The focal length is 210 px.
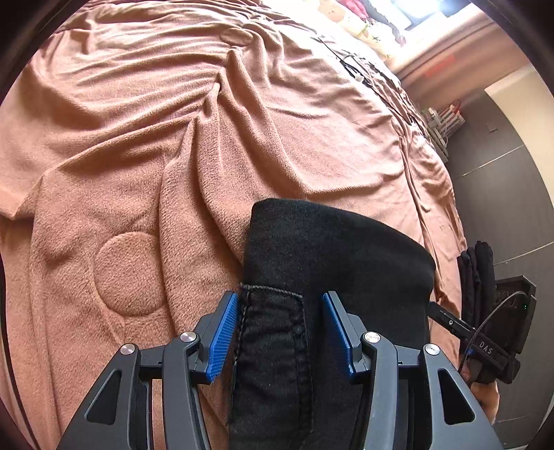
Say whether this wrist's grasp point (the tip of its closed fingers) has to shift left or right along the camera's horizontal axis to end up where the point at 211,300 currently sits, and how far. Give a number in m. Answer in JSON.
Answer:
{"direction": "left", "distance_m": 0.040}

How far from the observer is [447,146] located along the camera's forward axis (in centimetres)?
117.4

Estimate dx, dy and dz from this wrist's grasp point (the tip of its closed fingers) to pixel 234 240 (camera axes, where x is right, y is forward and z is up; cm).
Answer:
(-2.7, 0.4, 3.5)

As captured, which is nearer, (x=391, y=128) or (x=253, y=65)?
(x=253, y=65)

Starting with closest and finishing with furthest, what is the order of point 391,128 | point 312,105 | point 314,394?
point 314,394
point 312,105
point 391,128

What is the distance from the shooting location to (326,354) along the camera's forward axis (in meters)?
0.10

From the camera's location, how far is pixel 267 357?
0.289ft

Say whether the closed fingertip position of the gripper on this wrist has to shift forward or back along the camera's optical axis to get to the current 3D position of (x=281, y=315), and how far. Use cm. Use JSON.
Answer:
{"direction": "back", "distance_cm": 3.5}

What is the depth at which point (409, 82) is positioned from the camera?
0.96 metres

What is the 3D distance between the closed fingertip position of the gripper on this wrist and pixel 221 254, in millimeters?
44

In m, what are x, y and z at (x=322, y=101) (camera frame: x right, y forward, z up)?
(0.068, 0.271, 0.211)

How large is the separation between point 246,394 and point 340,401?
1.99 inches

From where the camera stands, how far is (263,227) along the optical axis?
0.366 ft

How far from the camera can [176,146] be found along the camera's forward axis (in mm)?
140

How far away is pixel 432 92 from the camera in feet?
3.20

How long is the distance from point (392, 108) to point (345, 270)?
21.12 inches

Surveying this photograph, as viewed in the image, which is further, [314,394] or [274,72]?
[274,72]

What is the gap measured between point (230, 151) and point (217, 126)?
24 millimetres

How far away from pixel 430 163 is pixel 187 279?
0.60 meters

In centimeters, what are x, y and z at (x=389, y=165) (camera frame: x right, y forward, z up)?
(19.3, 31.9, 12.8)

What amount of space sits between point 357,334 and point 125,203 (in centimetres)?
14.6

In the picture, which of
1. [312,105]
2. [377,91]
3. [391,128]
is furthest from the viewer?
[377,91]

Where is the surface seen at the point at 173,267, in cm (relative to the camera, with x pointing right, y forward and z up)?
(-6.0, 11.3, -1.6)

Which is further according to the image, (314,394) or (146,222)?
(146,222)

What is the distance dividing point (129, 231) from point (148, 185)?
3.5 cm

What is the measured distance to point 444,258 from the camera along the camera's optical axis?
1.166ft

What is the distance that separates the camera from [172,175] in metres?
0.12
